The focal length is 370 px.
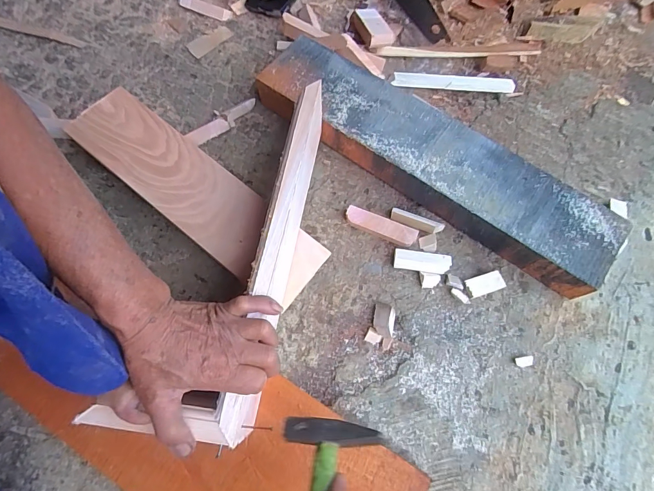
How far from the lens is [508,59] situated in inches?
26.64

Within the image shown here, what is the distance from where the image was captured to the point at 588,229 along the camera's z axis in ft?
1.626

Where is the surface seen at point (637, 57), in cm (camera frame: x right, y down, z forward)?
(58.9, -35.6, 69.5)

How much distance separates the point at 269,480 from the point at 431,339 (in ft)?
0.874

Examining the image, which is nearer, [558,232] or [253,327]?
[253,327]

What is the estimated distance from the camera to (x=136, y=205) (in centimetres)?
57.1

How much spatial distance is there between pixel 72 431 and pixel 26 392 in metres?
0.078

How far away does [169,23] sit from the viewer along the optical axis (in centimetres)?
71.4

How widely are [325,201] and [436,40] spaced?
0.391m

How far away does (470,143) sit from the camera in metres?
0.544

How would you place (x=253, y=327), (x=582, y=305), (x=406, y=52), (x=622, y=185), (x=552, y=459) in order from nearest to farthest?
(x=253, y=327) < (x=552, y=459) < (x=582, y=305) < (x=622, y=185) < (x=406, y=52)

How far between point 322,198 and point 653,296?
511mm

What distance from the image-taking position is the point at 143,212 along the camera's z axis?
56.9cm

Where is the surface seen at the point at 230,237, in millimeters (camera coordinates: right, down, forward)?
(-137, -11, 517)

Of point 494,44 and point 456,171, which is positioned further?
point 494,44

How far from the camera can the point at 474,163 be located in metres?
0.533

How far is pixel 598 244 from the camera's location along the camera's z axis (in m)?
0.488

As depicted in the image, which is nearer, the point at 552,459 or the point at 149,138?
the point at 552,459

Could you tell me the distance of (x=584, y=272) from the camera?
1.560 ft

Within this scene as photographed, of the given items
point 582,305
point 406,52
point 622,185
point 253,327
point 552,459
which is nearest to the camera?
point 253,327

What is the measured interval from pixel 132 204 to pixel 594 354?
703mm

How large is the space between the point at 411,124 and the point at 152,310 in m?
0.440

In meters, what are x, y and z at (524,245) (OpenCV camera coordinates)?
(0.266, 0.000, 0.493)
